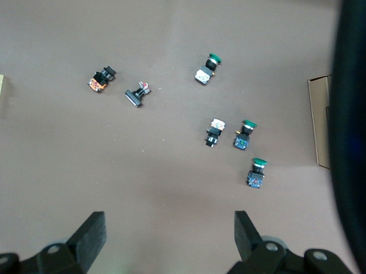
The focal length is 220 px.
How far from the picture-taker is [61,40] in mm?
622

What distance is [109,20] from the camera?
2.015 feet

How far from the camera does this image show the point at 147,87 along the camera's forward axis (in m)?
0.607

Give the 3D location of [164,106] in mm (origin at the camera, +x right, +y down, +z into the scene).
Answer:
(-56, -87, 627)

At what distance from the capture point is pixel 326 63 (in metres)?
0.605

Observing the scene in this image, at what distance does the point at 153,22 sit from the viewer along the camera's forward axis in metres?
0.611

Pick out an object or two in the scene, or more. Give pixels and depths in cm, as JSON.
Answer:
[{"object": "green-capped buttons", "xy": [242, 135], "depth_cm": 60.6}]

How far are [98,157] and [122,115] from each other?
0.146m

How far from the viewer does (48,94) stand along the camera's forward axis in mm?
635

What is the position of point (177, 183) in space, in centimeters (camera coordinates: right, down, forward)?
(-1.8, 13.3, 64.3)

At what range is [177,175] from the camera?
641mm

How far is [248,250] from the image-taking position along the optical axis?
0.120m

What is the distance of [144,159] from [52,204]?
315 millimetres

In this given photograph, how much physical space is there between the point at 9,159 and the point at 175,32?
0.614m

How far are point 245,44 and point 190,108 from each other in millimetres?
234
